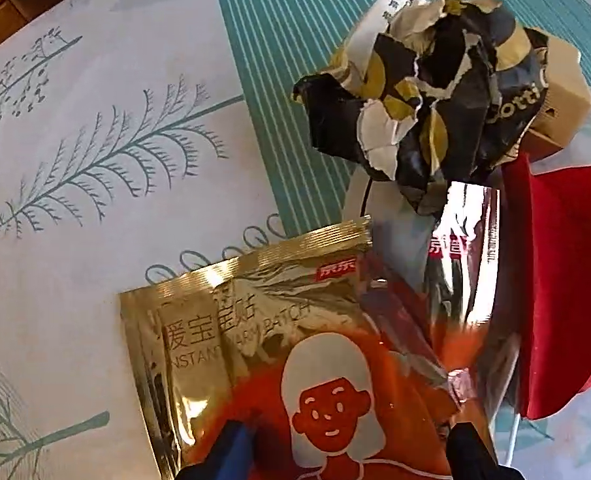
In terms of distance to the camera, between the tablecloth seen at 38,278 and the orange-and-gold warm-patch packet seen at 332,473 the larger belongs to the tablecloth.
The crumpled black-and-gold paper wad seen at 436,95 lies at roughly 10 cm from the camera.
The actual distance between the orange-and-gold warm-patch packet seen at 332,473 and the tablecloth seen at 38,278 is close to 15 cm.
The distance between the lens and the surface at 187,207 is 15 cm.
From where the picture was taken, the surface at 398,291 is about 11 cm away.
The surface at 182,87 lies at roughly 17 cm from the camera.
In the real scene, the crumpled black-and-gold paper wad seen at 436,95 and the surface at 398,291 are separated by 6 cm, point to point.
